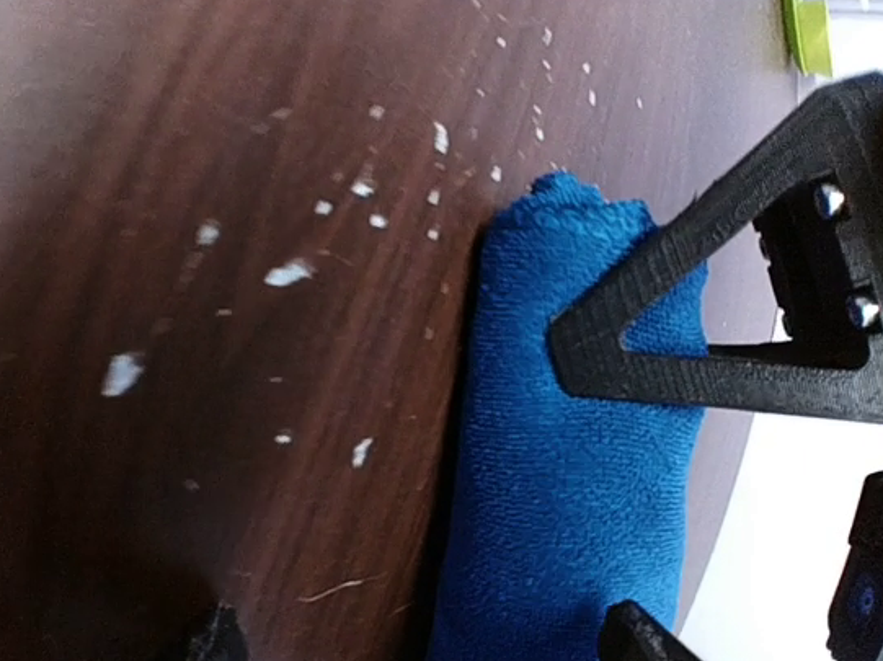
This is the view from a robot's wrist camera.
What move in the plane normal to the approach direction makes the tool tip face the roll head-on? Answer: Right 0.029 m; up 0.017 m.
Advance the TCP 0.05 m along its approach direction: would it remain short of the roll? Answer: No.
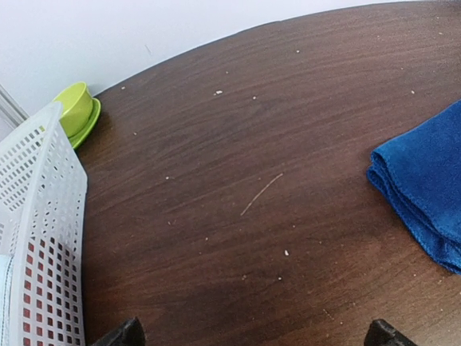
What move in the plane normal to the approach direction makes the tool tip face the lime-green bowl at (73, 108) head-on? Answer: Left 0.276 m; up 0.077 m.
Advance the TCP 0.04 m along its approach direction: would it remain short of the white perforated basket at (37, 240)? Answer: Yes.
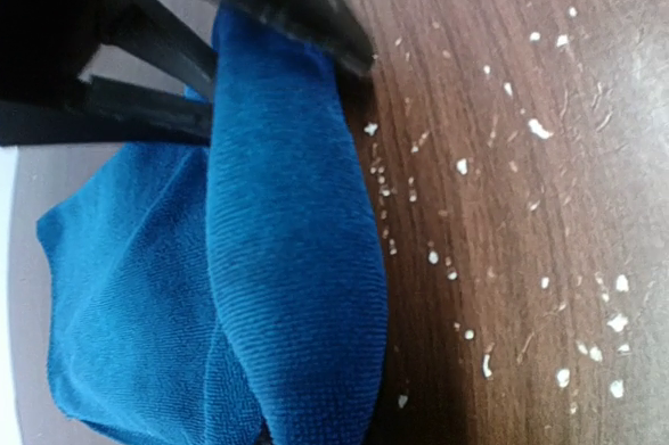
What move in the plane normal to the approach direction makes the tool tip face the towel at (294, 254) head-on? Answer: Left 0.005 m; up 0.048 m.
